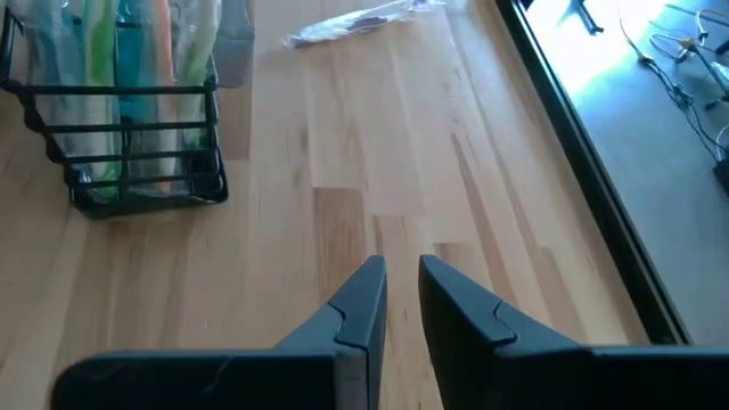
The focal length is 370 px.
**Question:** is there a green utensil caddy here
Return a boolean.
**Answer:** false

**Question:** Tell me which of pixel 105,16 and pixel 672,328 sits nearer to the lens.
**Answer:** pixel 105,16

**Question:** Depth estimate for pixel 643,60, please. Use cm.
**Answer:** 277.2 centimeters

